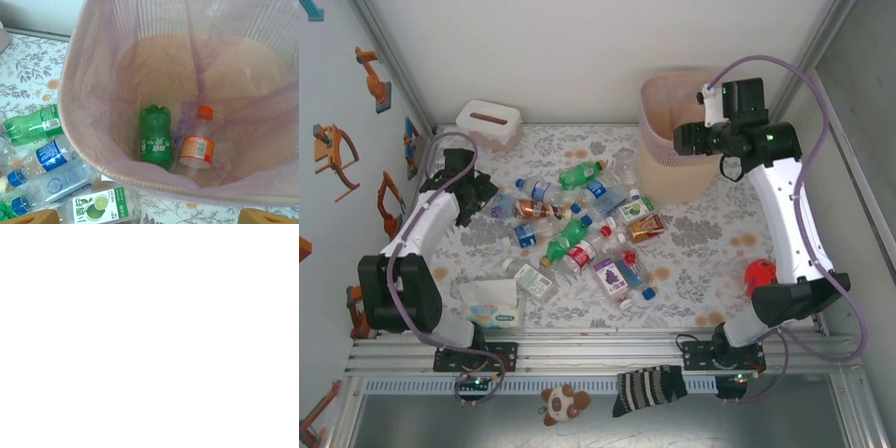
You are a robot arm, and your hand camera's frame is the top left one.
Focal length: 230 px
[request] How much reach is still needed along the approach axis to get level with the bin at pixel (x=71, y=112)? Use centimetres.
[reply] ~9.5 cm
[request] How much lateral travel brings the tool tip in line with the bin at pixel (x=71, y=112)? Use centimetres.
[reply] 5.9 cm left
